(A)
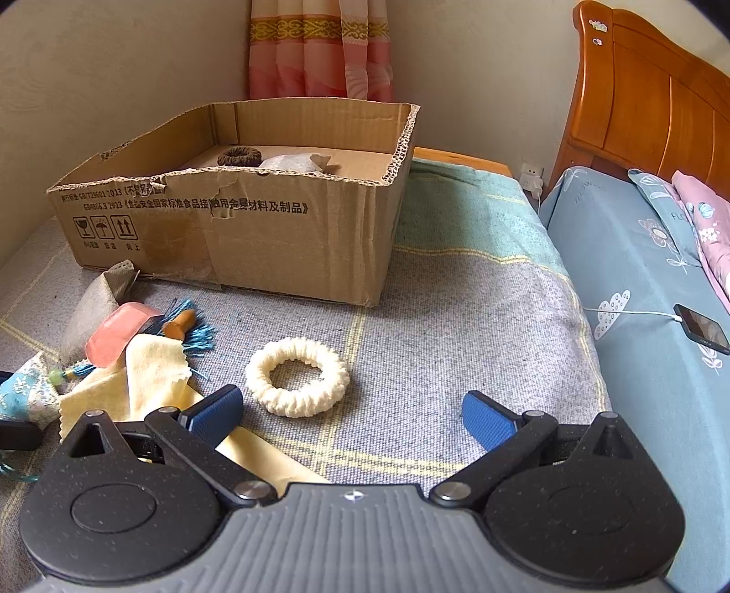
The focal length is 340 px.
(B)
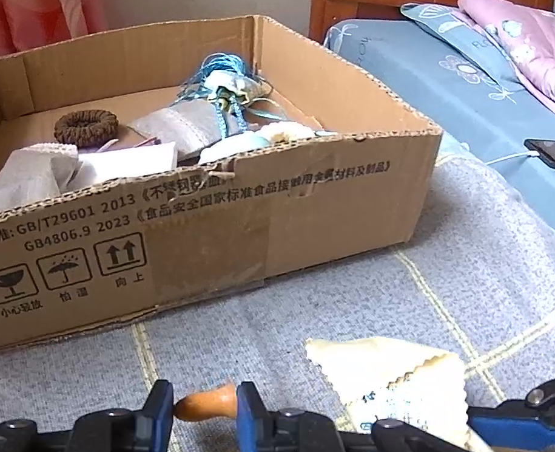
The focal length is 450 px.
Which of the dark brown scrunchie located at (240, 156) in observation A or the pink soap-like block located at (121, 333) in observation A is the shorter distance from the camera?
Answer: In the comparison between the dark brown scrunchie located at (240, 156) in observation A and the pink soap-like block located at (121, 333) in observation A, the closer to the camera is the pink soap-like block.
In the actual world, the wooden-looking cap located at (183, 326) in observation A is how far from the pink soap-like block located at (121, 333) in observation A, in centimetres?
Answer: In the real scene, the wooden-looking cap located at (183, 326) in observation A and the pink soap-like block located at (121, 333) in observation A are separated by 3.6cm, point to point.
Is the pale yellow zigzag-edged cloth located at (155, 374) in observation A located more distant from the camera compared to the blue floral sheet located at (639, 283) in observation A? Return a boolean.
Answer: False
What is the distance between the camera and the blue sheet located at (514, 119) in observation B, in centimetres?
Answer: The distance from the camera to the blue sheet located at (514, 119) in observation B is 74.6cm.
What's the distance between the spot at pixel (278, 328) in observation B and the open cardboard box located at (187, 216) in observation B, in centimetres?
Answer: Taking depth into account, the spot at pixel (278, 328) in observation B and the open cardboard box located at (187, 216) in observation B are 7.1cm apart.
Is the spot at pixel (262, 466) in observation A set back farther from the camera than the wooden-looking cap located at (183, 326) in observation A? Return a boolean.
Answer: False
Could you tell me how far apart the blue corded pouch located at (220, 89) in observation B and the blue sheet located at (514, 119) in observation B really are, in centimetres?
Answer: Measured in 3D, the distance from the blue corded pouch located at (220, 89) in observation B to the blue sheet located at (514, 119) in observation B is 66.8cm.
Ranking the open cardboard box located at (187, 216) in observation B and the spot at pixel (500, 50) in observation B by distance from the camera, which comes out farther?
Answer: Comparing the open cardboard box located at (187, 216) in observation B with the spot at pixel (500, 50) in observation B, the object at greater depth is the spot at pixel (500, 50) in observation B.
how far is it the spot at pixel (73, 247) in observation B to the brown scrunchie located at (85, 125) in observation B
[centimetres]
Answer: The distance of the spot at pixel (73, 247) in observation B from the brown scrunchie located at (85, 125) in observation B is about 17.4cm.
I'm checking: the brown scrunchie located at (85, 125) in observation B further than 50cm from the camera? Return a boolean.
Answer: False
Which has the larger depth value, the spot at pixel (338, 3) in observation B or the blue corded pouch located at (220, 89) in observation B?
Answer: Comparing the spot at pixel (338, 3) in observation B with the blue corded pouch located at (220, 89) in observation B, the object at greater depth is the spot at pixel (338, 3) in observation B.
